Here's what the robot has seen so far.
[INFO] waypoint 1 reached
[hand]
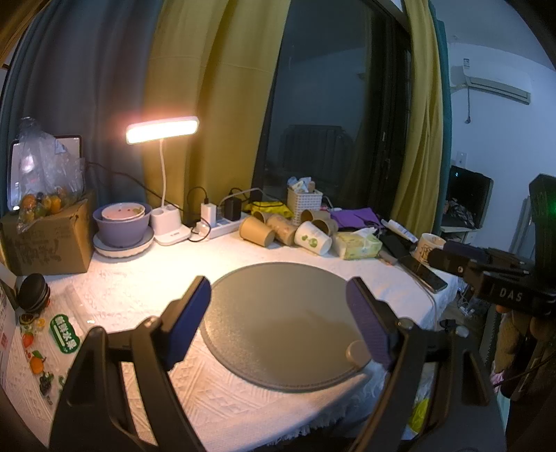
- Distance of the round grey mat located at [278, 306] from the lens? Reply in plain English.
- Looks like 35.9 cm.
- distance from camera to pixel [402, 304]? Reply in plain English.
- It's 37.5 cm away.
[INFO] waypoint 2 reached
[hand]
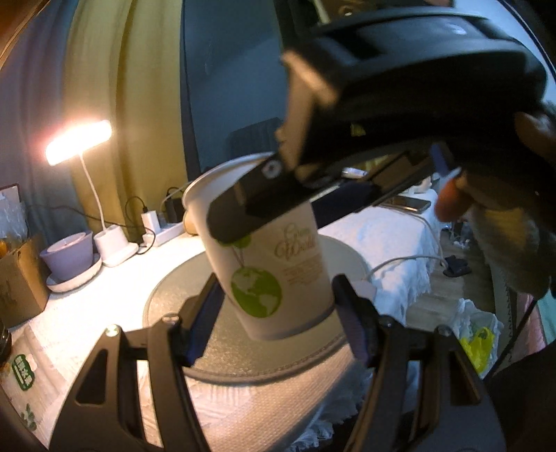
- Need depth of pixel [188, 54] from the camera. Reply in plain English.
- 55.0 cm, roughly.
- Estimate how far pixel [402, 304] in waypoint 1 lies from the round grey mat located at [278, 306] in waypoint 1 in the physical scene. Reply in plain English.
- Around 26.6 cm.
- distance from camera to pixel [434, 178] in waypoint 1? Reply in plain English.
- 100.8 cm, roughly.
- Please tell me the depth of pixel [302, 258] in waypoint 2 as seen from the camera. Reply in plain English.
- The camera is 8.9 cm from pixel [302, 258] in waypoint 2.
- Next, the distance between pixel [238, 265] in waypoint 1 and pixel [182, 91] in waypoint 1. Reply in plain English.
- I'd say 45.6 cm.
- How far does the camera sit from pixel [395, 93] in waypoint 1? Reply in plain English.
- 100.0 cm or so.
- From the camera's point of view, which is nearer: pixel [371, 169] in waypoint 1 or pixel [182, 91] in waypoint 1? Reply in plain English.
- Should be pixel [182, 91] in waypoint 1.
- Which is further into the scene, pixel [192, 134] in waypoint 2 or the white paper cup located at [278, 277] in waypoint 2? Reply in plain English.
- It's pixel [192, 134] in waypoint 2.
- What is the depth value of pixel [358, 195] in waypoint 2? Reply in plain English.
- Close to 12.3 cm.
